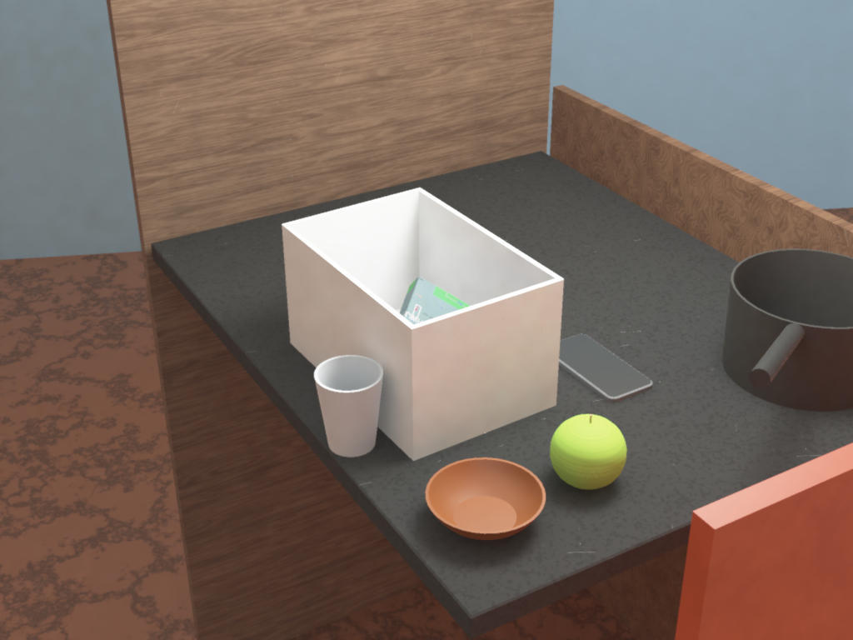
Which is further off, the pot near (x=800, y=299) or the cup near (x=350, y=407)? the pot
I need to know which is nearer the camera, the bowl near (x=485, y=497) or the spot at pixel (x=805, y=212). the bowl near (x=485, y=497)
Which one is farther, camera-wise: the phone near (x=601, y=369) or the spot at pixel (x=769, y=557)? the phone near (x=601, y=369)
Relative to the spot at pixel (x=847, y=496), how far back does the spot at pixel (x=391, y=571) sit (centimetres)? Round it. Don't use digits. one hundred fifty-nine centimetres
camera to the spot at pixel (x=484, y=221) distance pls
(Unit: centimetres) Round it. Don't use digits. one hundred eighty-four centimetres
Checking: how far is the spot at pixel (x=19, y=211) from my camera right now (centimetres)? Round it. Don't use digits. three hundred sixty-four centimetres
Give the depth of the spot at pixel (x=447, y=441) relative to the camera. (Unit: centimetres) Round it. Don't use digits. one hundred thirty-two centimetres
